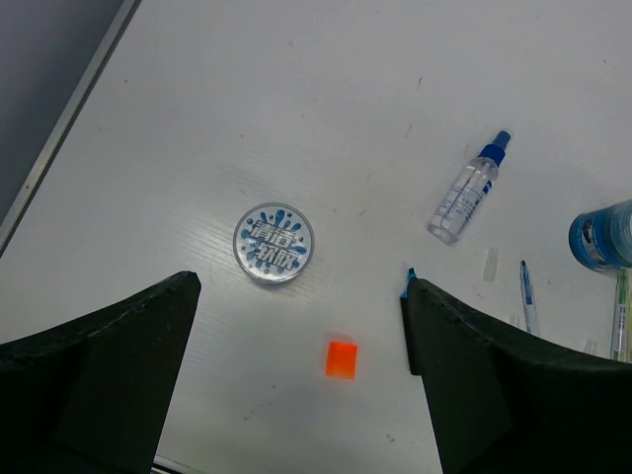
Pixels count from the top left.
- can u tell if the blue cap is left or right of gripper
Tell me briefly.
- To grasp the blue cap, the jaws have to slide right.
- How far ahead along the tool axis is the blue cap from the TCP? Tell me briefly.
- The approach-axis offset between the TCP and the blue cap is 23.3cm.
